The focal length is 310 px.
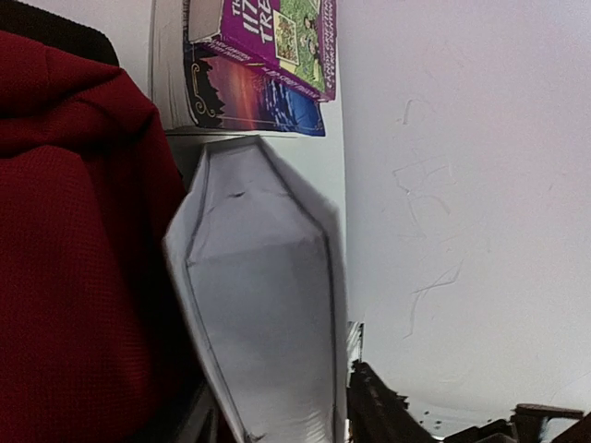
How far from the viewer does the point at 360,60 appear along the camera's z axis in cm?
49.7

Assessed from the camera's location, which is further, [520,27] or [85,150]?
[520,27]

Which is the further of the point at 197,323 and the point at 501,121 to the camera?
the point at 501,121

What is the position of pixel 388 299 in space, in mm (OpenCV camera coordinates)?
(207, 172, 609)

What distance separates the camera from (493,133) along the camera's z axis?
43.7 cm

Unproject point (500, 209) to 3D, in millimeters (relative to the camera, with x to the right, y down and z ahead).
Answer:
(375, -12, 466)

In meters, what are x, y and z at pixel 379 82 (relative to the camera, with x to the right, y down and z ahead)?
(0.158, -0.231, 0.497)

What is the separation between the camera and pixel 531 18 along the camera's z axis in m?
0.342

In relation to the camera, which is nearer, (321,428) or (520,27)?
(321,428)

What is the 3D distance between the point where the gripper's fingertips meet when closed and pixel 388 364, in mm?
676

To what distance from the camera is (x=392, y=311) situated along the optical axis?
612 millimetres

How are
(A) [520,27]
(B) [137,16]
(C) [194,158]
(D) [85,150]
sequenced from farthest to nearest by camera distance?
(A) [520,27], (C) [194,158], (B) [137,16], (D) [85,150]

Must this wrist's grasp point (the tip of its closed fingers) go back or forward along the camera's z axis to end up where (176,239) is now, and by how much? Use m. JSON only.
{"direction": "back", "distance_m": 0.023}

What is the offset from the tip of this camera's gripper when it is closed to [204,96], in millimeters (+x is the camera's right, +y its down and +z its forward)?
(-49, -122, 78)

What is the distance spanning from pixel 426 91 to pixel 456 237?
26.4 centimetres

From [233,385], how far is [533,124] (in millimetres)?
570

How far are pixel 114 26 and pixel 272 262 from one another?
164mm

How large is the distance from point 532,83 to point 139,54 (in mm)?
556

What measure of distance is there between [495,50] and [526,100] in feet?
0.320

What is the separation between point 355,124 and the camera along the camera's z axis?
53.5 cm

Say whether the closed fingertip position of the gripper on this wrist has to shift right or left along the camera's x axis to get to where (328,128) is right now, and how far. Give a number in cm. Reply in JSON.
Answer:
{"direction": "right", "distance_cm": 6.0}

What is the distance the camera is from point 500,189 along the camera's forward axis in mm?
457

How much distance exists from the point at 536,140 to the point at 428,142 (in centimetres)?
19.9

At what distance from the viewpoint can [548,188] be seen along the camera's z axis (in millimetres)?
415

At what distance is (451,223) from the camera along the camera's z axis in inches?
20.22

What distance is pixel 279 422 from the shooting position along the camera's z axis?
8.3 cm

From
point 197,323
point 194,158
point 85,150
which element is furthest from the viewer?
point 194,158
